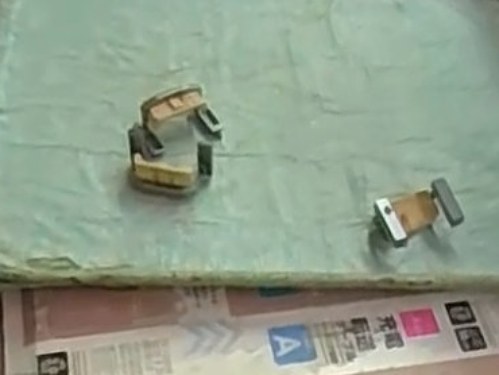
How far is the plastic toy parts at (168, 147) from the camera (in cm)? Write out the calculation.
Edge pixels: (174, 89), (174, 196)
True size ≈ 5.5 cm
Apparent size = 196 - 89 = 107 px
Focal length ≈ 870 px
Distance = focal length · true size / apparent size = 870 · 5.5 / 107 = 44.7 cm
